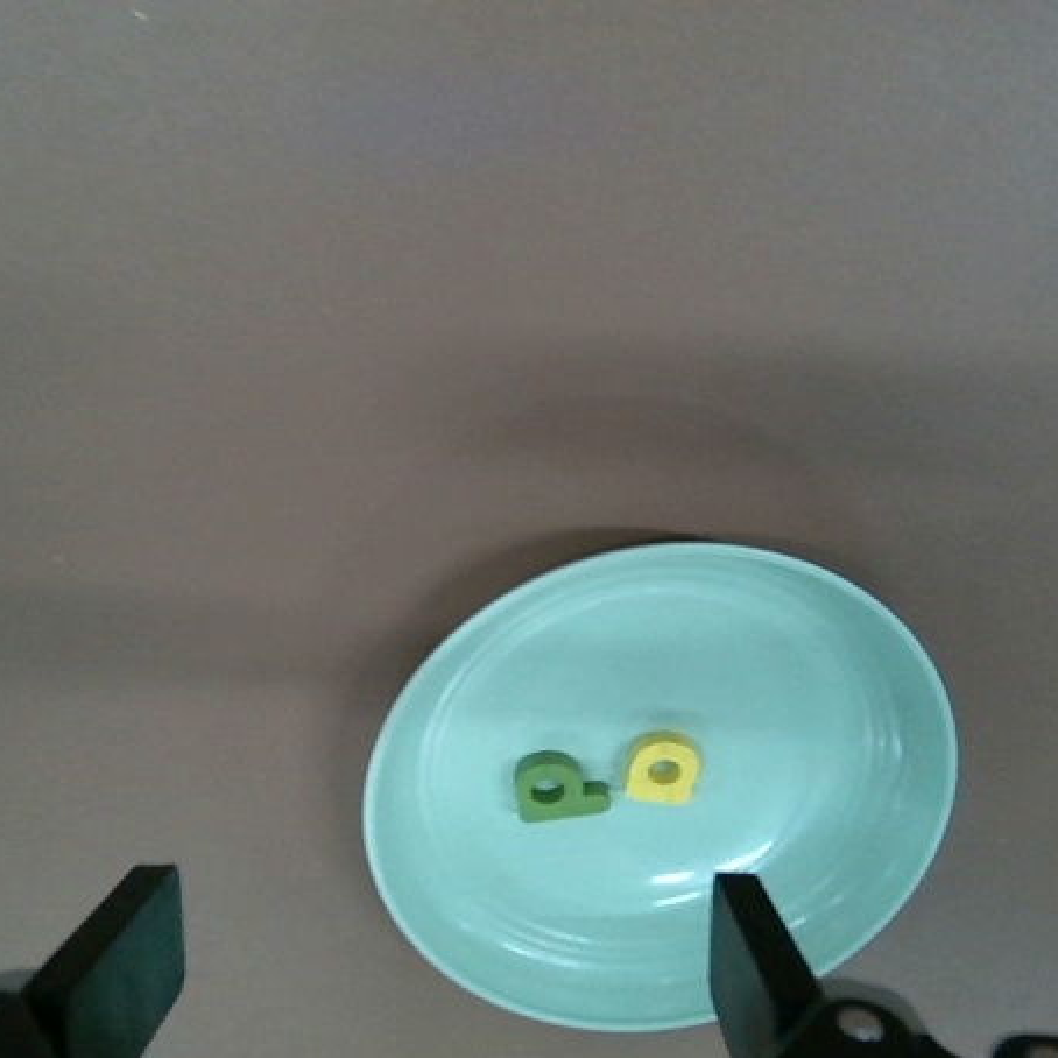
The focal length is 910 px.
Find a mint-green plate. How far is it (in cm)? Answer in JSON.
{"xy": [749, 651], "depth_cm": 30.2}
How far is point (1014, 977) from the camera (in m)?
0.377
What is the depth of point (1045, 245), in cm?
26.1
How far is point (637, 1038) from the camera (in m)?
0.377
